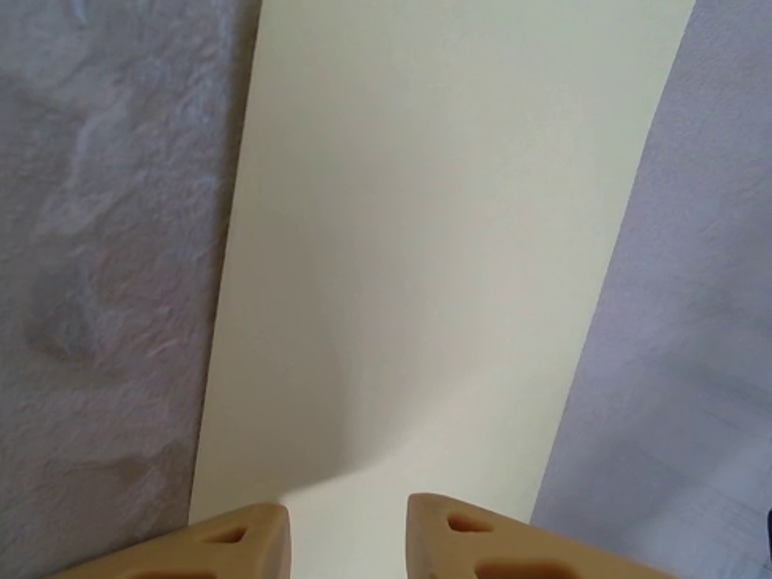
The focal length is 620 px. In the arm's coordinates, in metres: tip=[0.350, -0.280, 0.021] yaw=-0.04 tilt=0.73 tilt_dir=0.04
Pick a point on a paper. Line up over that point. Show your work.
Paper: at (458, 78)
Spot straight below the gripper: (317, 504)
Error right in the picture ≈ 0.024 m
Error up in the picture ≈ 0.063 m
Picture right, in the arm's axes = (cos(yaw), sin(yaw)) = (cos(-0.04), sin(-0.04)) = (0.999, -0.040)
Picture up, in the arm's axes = (-sin(yaw), cos(yaw)) = (0.040, 0.999)
Move = error right · picture right + error up · picture up = 0.024 · (0.999, -0.040) + 0.063 · (0.040, 0.999) = (0.026, 0.062) m
Target = tip + move = (0.350, -0.280) + (0.026, 0.062) = (0.376, -0.218) m
Length of the move = √(0.026² + 0.062²) = 0.067 m
Lined up to begin with (within 0.02 m)? 0.067 ≥ 0.02, so no
